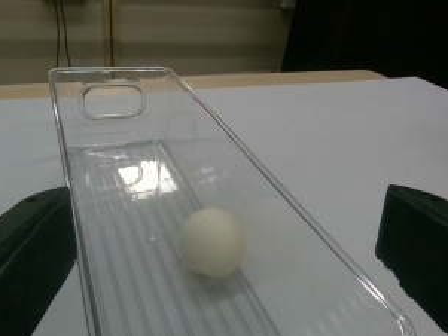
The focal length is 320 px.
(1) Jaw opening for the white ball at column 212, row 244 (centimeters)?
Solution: 3.8 centimeters
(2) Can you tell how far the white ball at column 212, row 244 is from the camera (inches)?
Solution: 7.2 inches
